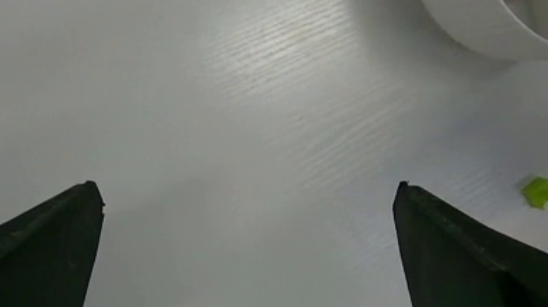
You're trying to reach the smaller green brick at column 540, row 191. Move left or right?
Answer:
Right, no doubt.
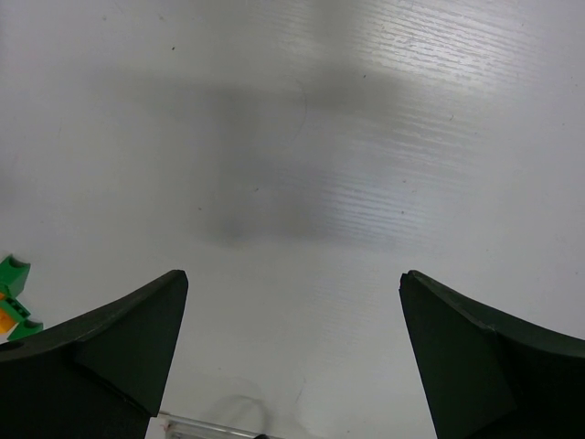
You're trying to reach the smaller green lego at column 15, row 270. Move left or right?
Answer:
Left, no doubt.
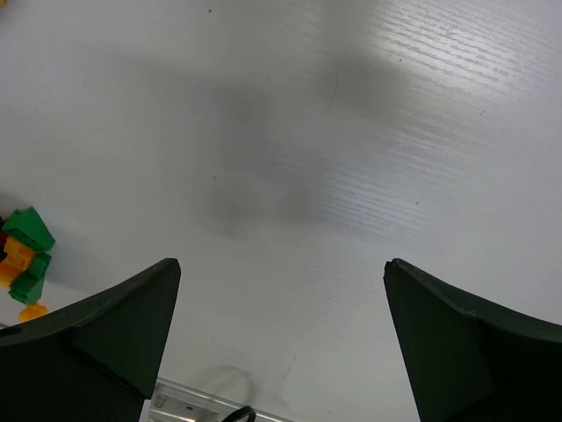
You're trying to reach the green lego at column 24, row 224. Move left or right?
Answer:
Left, no doubt.
